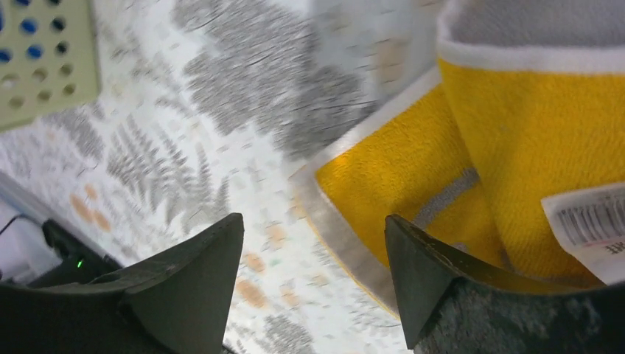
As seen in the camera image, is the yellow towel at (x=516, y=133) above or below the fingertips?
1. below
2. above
2.

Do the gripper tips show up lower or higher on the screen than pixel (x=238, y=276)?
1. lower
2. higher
2.

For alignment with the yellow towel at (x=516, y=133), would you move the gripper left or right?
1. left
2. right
2.

